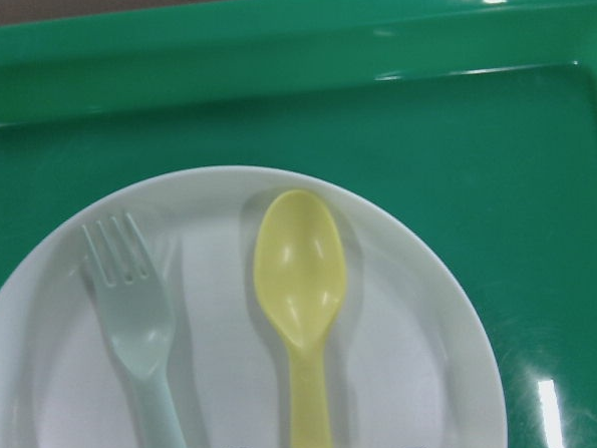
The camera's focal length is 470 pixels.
Prompt: Determine whether the plate at pixel (413, 311) is positioned at a distance of less than 400 millimetres from the camera. Reply YES or NO.
Response: YES

Prompt: How far would I have to move to get from the plate at pixel (413, 311) to the spot at pixel (297, 18) in a straight line, in millimeters? Roughly is fine.
Response: approximately 112 millimetres

Prompt: Checking: how far is the spot at pixel (582, 277) from my camera right now, in millimeters? Roughly is fine.
Response: approximately 185 millimetres

Prompt: Check whether the distance from the camera to the spot at pixel (197, 329) is below 100 millimetres. Reply YES or NO.
Response: NO

Prompt: So how far is the spot at pixel (582, 277) from the spot at pixel (555, 333), in millimeters? Roughly is fine.
Response: approximately 25 millimetres

